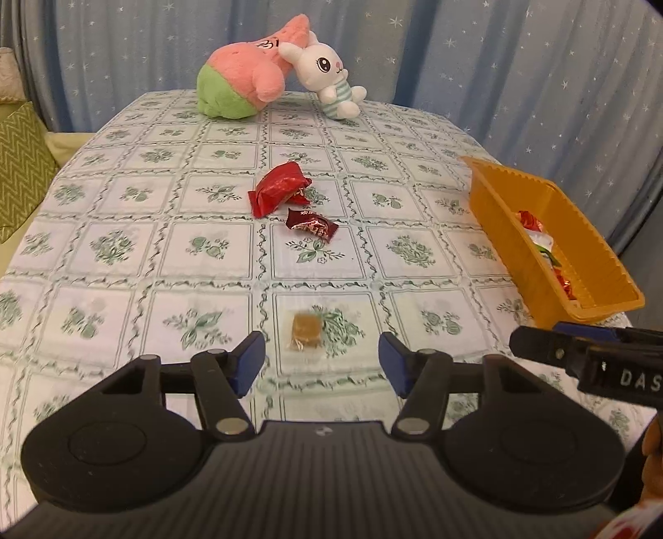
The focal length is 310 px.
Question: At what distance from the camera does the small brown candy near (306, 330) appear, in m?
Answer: 0.22 meters

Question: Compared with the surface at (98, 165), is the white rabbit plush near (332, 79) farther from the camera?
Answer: Yes

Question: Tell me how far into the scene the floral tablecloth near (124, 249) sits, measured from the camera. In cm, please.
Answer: 25 centimeters

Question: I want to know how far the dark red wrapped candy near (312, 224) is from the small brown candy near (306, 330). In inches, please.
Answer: 4 inches

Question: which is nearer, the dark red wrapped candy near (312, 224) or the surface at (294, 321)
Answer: The surface at (294, 321)

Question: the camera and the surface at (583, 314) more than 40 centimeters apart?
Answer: No

